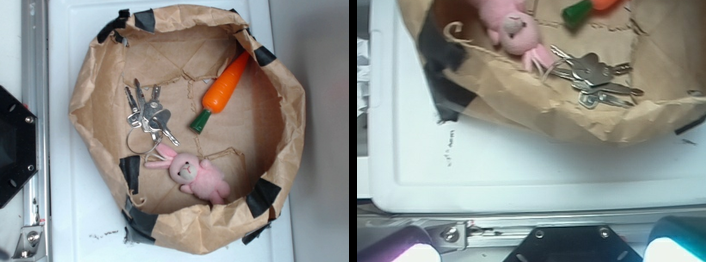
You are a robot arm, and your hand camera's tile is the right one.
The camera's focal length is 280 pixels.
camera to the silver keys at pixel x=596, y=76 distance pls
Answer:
It's about 287 mm away.
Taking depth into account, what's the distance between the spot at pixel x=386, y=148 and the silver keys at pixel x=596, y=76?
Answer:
About 228 mm, straight-line.
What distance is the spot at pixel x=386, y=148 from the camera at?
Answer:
I'd estimate 291 mm.
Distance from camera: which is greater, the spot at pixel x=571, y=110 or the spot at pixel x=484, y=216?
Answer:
It's the spot at pixel x=484, y=216.
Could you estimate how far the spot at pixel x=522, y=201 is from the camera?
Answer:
The spot at pixel x=522, y=201 sits about 281 mm away.
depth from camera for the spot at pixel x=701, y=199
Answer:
Roughly 274 mm.
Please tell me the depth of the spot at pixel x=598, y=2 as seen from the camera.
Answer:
It's about 276 mm away.
